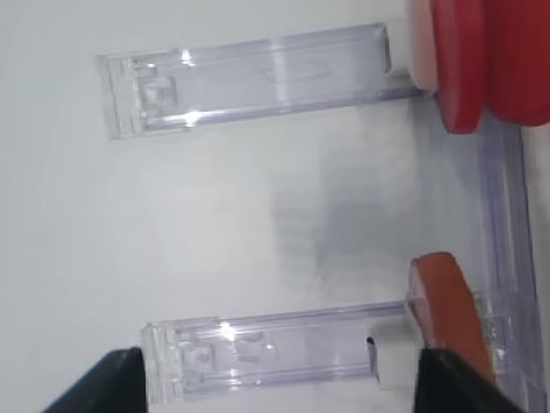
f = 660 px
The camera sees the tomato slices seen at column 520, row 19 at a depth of 230 millimetres.
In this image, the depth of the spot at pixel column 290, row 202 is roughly 314 millimetres.
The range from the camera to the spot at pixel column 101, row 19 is 315 millimetres.
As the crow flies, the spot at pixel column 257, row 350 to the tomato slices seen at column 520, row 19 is 186 millimetres.
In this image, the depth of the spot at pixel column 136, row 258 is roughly 323 millimetres.
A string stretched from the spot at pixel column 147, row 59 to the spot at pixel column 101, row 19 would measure 28 millimetres.
